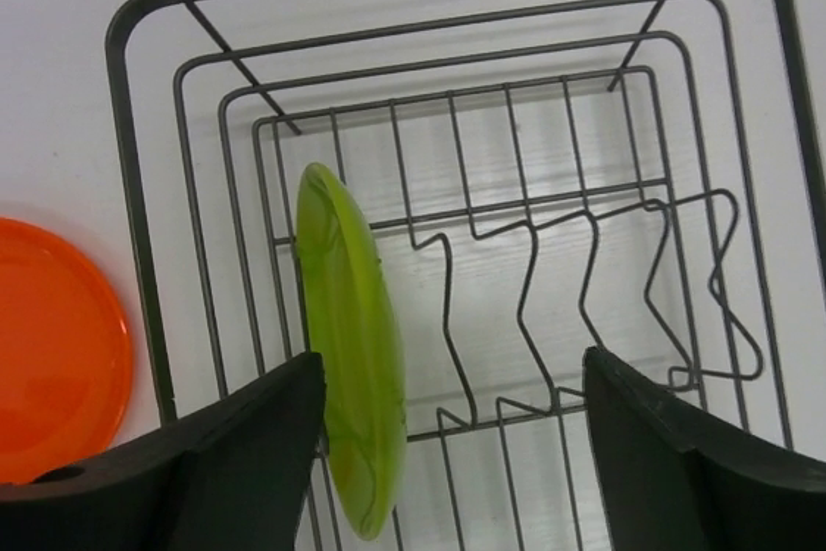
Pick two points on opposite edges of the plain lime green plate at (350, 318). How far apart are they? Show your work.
Real size ≈ 12.4 cm
Edges: (328, 168), (383, 524)
Size in the image = sqrt((383 - 328)^2 + (524 - 168)^2) = 360 px
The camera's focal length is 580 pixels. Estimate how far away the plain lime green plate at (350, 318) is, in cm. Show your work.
Depth = focal length * real size / size in the image = 580 * 12.4 / 360 = 20.0 cm
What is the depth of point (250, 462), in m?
0.098
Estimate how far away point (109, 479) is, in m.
0.070
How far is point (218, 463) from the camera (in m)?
0.087
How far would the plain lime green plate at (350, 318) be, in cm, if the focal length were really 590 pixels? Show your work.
Depth = focal length * real size / size in the image = 590 * 12.4 / 360 = 20.3 cm
